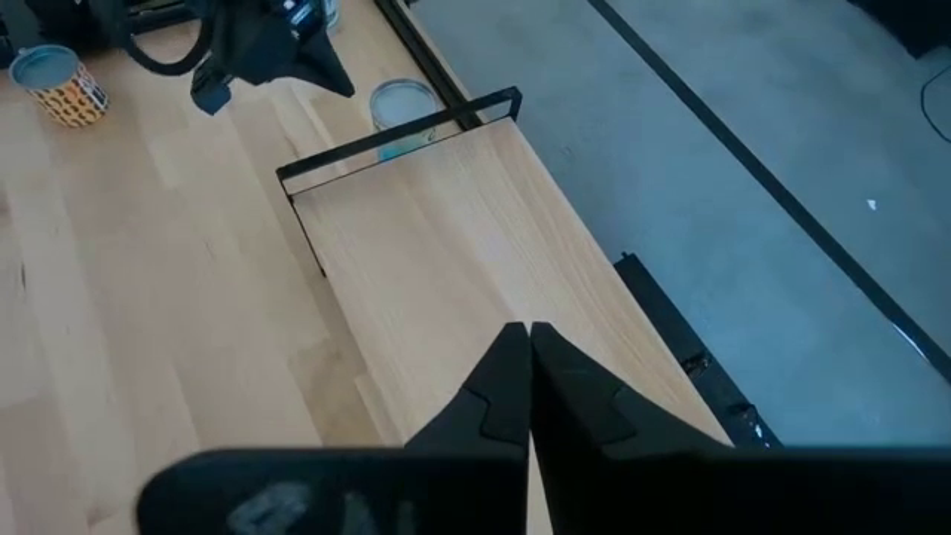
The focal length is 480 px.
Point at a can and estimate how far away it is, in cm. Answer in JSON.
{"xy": [48, 69], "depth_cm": 50.9}
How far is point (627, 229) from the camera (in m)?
1.54
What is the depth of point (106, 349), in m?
0.45
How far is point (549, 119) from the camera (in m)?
1.71
